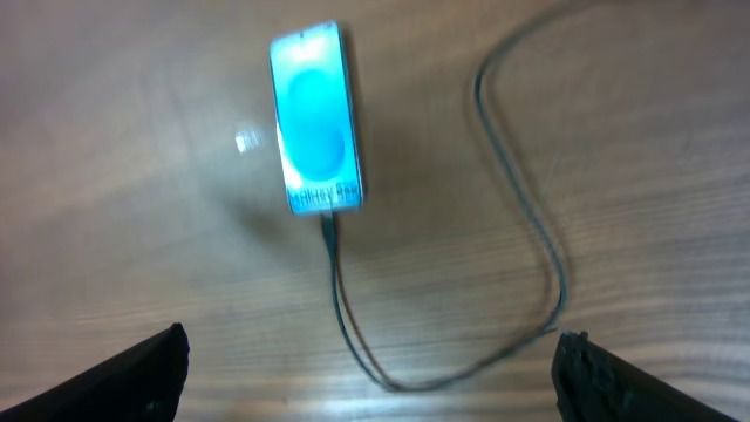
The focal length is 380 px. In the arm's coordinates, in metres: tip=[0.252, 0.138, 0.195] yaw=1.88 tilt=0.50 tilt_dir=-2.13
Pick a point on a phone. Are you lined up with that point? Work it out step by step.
Phone: at (316, 130)
Where the gripper would land: (461, 243)
Error right in the picture ≈ -0.119 m
Error up in the picture ≈ 0.087 m
Picture right, in the arm's axes = (cos(yaw), sin(yaw)) = (cos(1.88), sin(1.88)) = (-0.304, 0.953)
Picture up, in the arm's axes = (-sin(yaw), cos(yaw)) = (-0.953, -0.304)
Move = error right × picture right + error up × picture up = -0.119 × (-0.304, 0.953) + 0.087 × (-0.953, -0.304) = (-0.047, -0.140) m
Target = tip + move = (0.252, 0.138) + (-0.047, -0.140) = (0.205, -0.002) m
Distance to move = √((-0.047)² + (-0.140)²) = 0.148 m
Lined up (within 0.02 m)? 0.148 ≥ 0.02, so no
